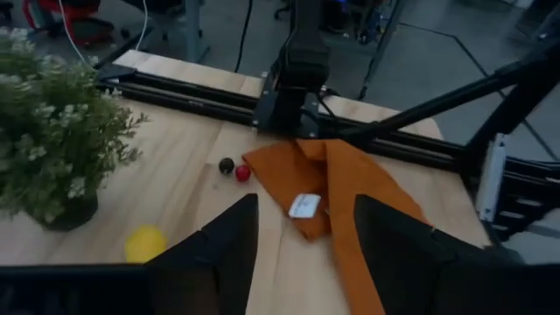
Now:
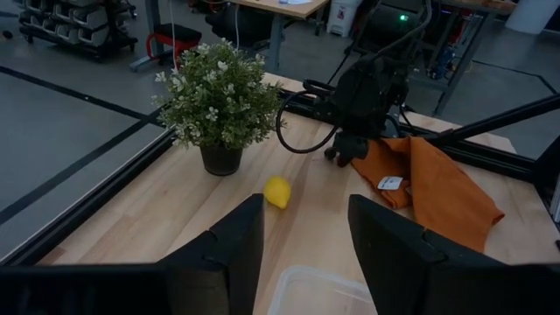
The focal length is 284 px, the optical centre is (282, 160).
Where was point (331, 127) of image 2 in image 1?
[236, 127]
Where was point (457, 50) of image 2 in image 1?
[384, 12]
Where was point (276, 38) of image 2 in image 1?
[193, 6]
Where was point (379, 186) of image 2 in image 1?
[291, 213]
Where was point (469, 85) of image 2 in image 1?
[396, 48]
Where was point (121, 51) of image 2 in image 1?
out of view
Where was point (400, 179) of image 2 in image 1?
[316, 199]
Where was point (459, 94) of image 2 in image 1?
[388, 58]
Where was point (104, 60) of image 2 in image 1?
out of view
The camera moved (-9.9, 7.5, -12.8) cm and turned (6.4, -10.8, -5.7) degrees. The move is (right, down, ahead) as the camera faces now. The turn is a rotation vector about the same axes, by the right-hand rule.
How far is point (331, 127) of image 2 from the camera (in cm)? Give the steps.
In image 1: (236, 127)
Lens distortion: small
Corrected for the turn = (236, 127) rotated by (-6.4, 10.8, 5.7) degrees = (292, 157)
Shift in x = 292 - 331 = -39 px
Pixels from centre = 292 - 282 = 10 px
Depth = (focal length * move right - pixels from centre * move ahead) / shift = (284 * (-9.9) - 10 * (-12.8)) / (-39) = (-2811.6 - (-128)) / (-39) = -2683.6 / (-39) = 68.8 cm
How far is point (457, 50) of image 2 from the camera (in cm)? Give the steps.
In image 1: (384, 12)
Lens distortion: small
Corrected for the turn = (384, 12) rotated by (-6.4, 10.8, 5.7) degrees = (456, 52)
Shift in y = 52 - 50 = 2 px, too small to triangulate
Depth: about 319.7 cm
